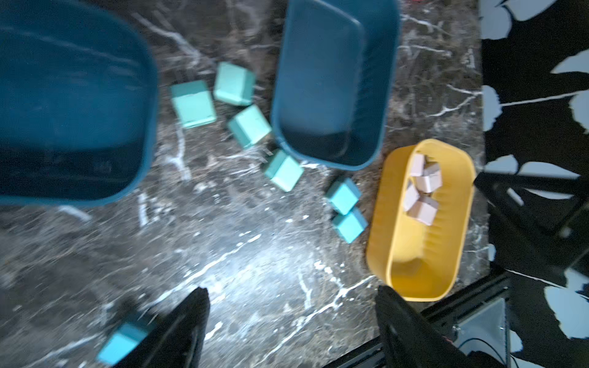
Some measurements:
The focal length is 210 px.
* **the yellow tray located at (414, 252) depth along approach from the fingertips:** 25 cm
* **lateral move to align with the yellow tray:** 25 cm to the right
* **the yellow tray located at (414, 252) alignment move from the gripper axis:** 25 cm to the right / 22 cm down
